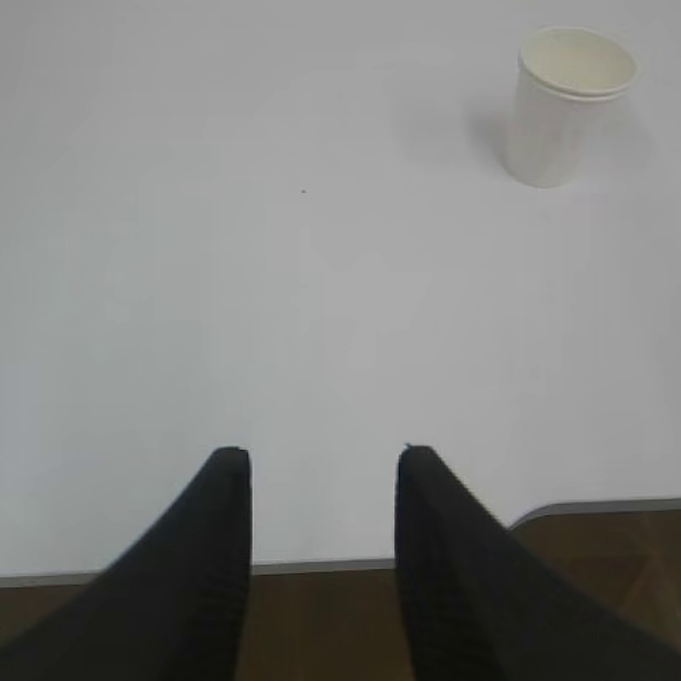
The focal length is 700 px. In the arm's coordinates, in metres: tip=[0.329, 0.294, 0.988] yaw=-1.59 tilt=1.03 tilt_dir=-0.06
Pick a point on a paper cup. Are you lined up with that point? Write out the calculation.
Paper cup: pixel (573, 70)
Where the gripper would land if lowered vertically: below the picture
Gap right in the picture ≈ 0.182 m
Gap up in the picture ≈ 0.373 m
Picture right, in the arm's axes = (cos(yaw), sin(yaw)) = (cos(-1.59), sin(-1.59)) = (-0.019, -1.000)
Picture up, in the arm's axes = (-sin(yaw), cos(yaw)) = (1.000, -0.019)
Move = gap right × picture right + gap up × picture up = 0.182 × (-0.019, -1.000) + 0.373 × (1.000, -0.019) = (0.370, -0.189) m
Target = tip + move = (0.329, 0.294) + (0.370, -0.189) = (0.699, 0.105) m
Distance to move = √(0.370² + (-0.189)²) = 0.415 m
Lined up (within 0.02 m)? 0.415 ≥ 0.02, so no
